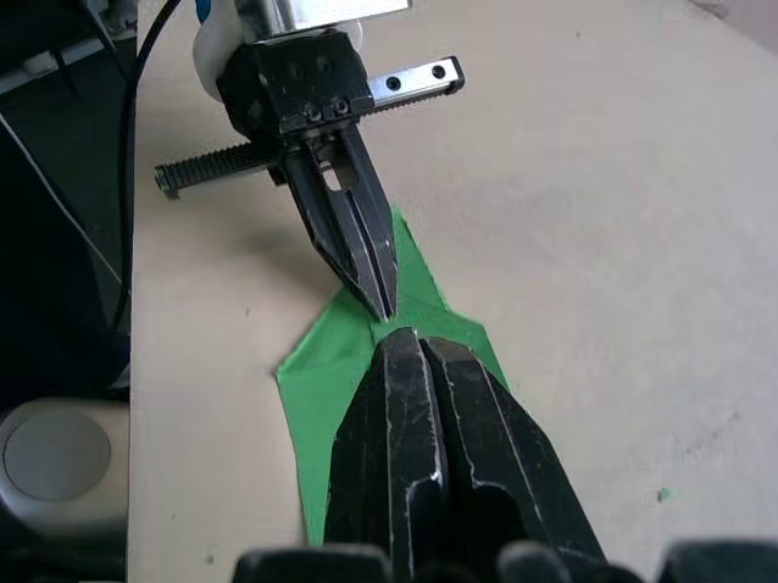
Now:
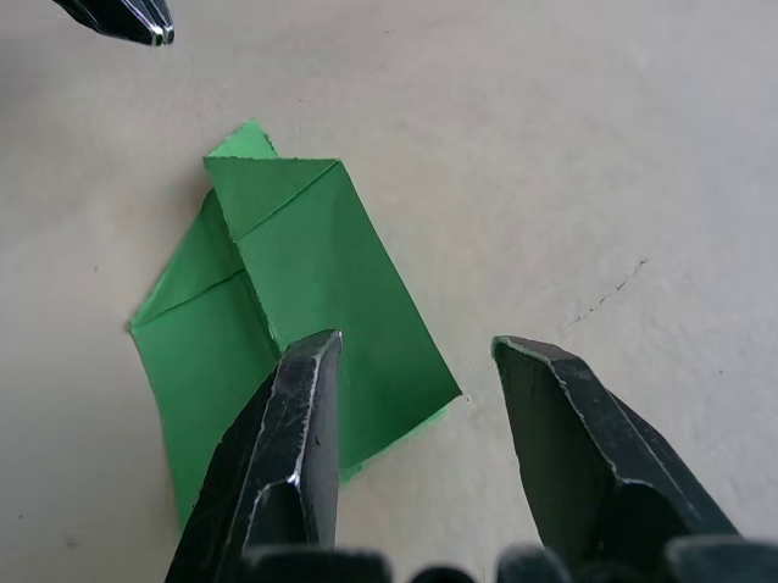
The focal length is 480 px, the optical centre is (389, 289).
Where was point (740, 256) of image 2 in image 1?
out of view
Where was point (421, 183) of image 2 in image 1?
[531, 294]
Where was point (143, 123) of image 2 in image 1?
hidden
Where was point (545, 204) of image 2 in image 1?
[640, 338]
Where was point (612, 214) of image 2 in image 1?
[699, 360]
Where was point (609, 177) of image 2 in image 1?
[698, 326]
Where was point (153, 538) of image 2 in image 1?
hidden
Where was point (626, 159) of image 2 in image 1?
[715, 313]
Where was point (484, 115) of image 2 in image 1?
[592, 244]
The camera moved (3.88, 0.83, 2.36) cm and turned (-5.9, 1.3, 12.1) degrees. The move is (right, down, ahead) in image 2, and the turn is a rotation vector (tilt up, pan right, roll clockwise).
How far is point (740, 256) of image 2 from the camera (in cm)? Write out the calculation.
In image 1: out of view, so can't triangulate
Depth by eye ≈ 13.8 cm
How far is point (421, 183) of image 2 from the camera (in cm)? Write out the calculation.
In image 1: (531, 294)
Lens distortion: small
Corrected for the turn = (531, 294) rotated by (5.9, -1.3, -12.1) degrees = (513, 216)
Parallax in x = 513 - 421 = 92 px
Pixels from centre = 513 - 389 = 124 px
Depth = (focal length * move right - pixels from centre * move ahead) / parallax = (480 * 3.88 - 124 * 2.36) / 92 = (1862.4 - 292.64) / 92 = 1569.76 / 92 = 17.1 cm
